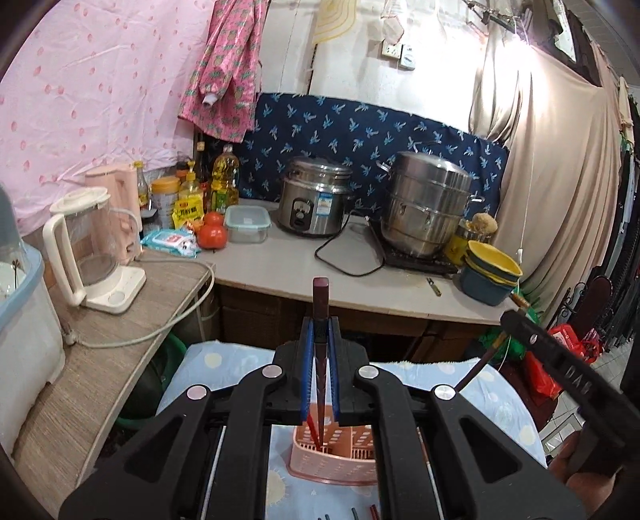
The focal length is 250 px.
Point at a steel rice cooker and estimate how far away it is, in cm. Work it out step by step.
Pixel: (314, 199)
Endpoints: (307, 236), (321, 159)
Size in the image = sqrt((321 - 307)^2 + (236 - 159)^2) = 78 px
Physical size ≈ 26.7 cm
Depth = focal length * physical size / size in the image = 250 * 26.7 / 78 = 85.6 cm
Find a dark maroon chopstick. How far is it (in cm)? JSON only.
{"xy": [320, 303], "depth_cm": 11.1}
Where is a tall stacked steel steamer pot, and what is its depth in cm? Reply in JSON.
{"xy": [426, 209], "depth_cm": 68.5}
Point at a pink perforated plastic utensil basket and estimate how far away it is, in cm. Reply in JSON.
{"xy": [336, 459], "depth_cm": 17.9}
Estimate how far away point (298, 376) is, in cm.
7.9
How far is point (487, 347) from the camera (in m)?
0.791
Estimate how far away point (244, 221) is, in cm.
73.4
